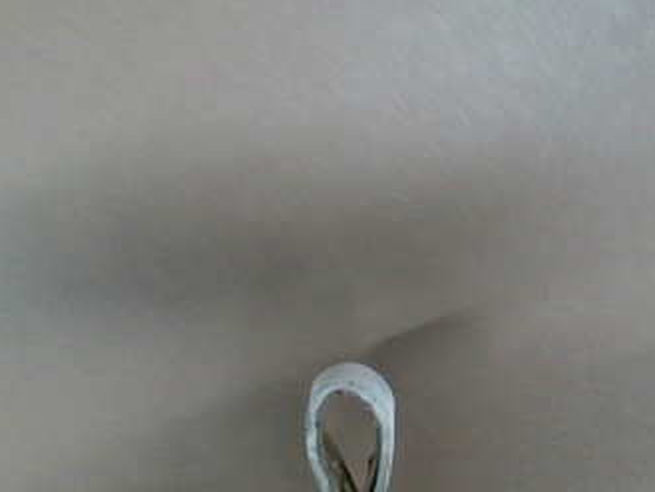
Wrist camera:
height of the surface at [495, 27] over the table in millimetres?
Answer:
0 millimetres
